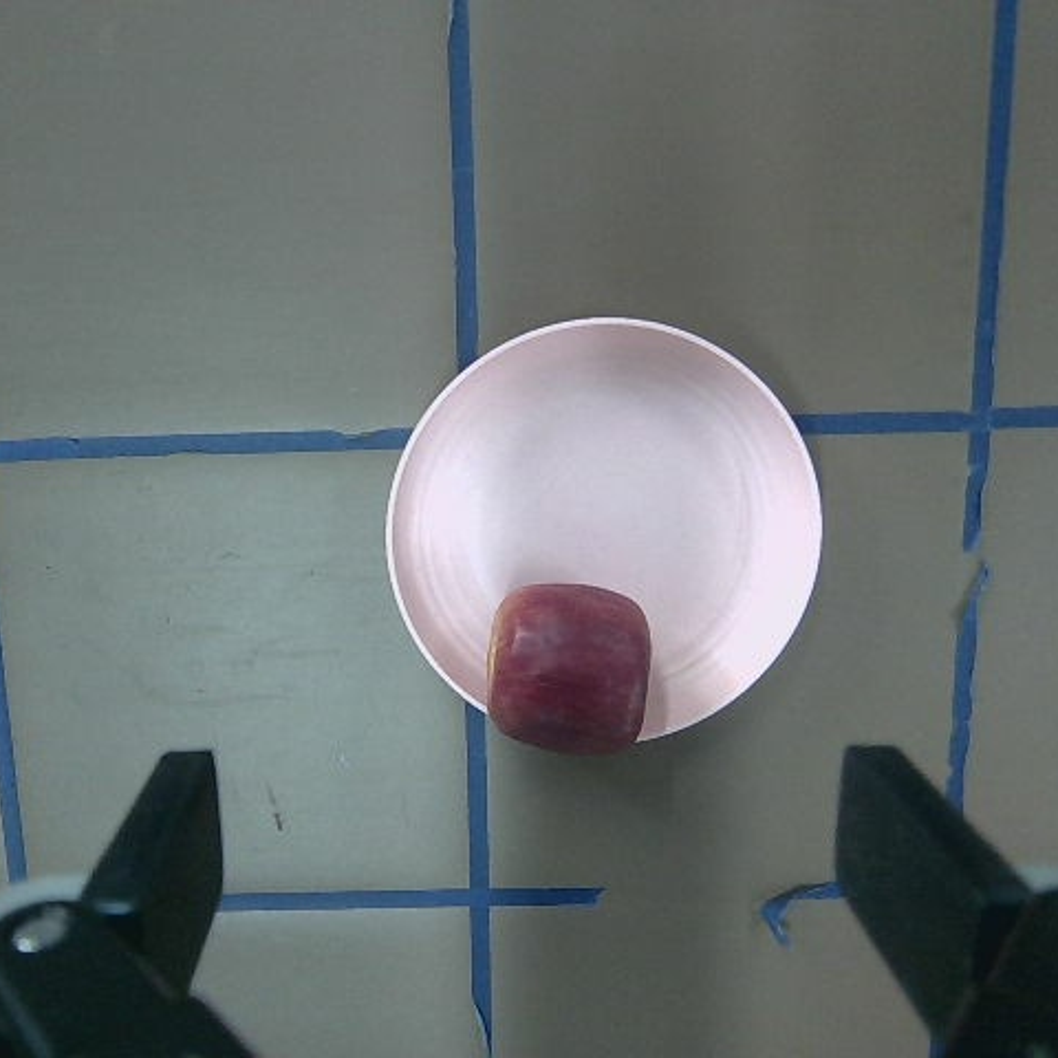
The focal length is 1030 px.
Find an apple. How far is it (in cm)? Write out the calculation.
Pixel: (569, 644)
Edges: (568, 585), (568, 752)
Size in the image = 752 - 585 = 167 px
True size: about 7.2 cm
Distance = focal length * true size / size in the image = 1030 * 7.2 / 167 = 44.4 cm
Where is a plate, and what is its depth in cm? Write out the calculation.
Pixel: (607, 452)
Edges: (392, 483), (817, 562)
Size in the image = sqrt((817 - 392)^2 + (562 - 483)^2) = 432 px
True size: about 19.5 cm
Distance = focal length * true size / size in the image = 1030 * 19.5 / 432 = 46.5 cm
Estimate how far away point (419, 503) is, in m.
0.477
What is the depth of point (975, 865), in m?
0.112
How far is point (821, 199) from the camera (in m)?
0.462
